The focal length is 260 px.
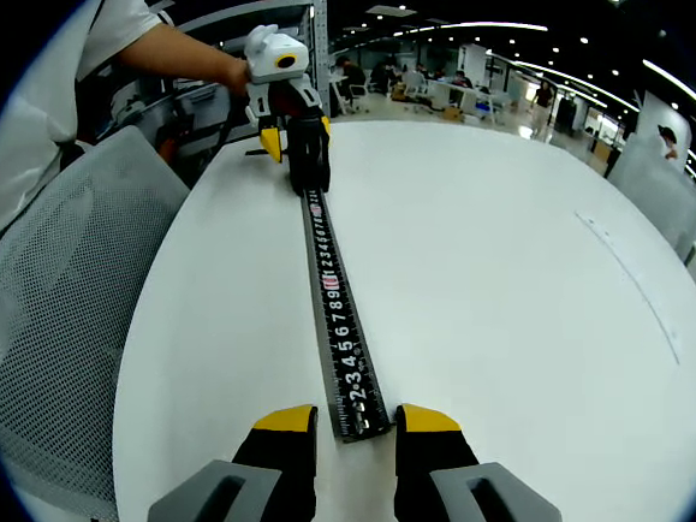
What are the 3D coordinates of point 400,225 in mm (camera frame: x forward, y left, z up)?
(243, -51, 35)

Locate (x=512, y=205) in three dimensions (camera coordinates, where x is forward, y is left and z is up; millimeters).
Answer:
(273, -210, 76)

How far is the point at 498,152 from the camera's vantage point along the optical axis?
1.442 ft

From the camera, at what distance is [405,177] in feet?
1.072

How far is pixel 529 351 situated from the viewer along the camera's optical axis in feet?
0.432

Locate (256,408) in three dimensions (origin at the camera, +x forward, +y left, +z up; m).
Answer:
(0.119, 0.052, -0.081)

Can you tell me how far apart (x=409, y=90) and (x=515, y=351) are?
5386mm

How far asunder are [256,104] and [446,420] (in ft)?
1.267

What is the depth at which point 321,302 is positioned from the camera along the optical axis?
169 millimetres

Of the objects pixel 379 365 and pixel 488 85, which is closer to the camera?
pixel 379 365

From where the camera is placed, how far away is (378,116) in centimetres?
340.9

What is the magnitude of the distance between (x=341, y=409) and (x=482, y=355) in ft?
0.305

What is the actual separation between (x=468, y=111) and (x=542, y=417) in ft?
16.535

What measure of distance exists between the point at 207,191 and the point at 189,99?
111.6 cm

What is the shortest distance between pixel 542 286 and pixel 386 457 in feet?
0.607

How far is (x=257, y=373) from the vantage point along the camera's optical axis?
136 millimetres

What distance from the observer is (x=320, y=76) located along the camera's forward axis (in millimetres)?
886

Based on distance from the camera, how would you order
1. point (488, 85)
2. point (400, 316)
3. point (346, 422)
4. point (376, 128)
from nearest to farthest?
point (346, 422) < point (400, 316) < point (376, 128) < point (488, 85)

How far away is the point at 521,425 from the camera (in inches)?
3.82

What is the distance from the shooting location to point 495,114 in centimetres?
370.3

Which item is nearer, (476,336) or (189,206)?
(476,336)

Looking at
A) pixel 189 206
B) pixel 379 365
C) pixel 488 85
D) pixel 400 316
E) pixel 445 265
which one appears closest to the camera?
pixel 379 365

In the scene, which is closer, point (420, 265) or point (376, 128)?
point (420, 265)
